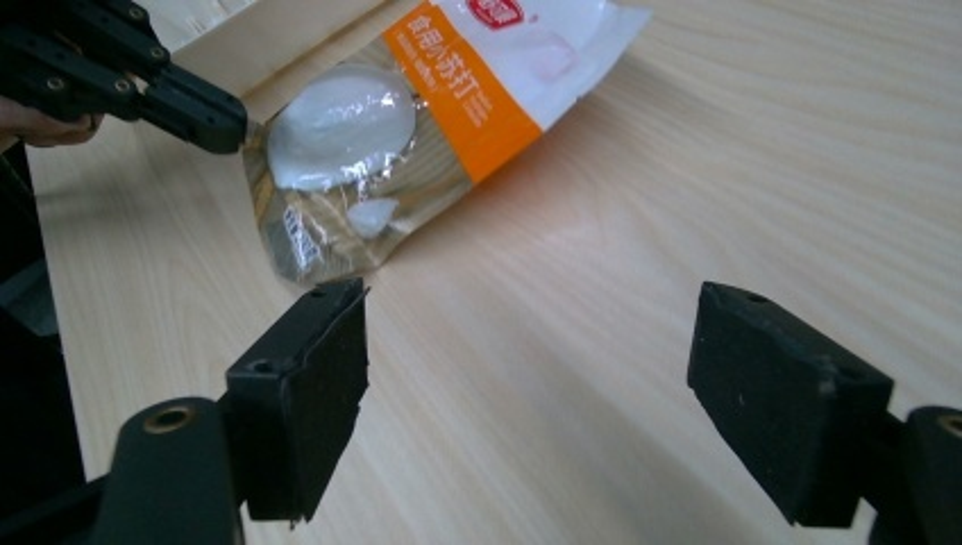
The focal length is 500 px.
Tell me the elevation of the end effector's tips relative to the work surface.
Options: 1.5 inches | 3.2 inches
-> 3.2 inches
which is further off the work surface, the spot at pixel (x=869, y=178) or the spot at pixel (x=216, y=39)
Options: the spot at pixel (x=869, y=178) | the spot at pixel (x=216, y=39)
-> the spot at pixel (x=216, y=39)
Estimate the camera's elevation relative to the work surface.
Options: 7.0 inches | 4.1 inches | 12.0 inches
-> 7.0 inches
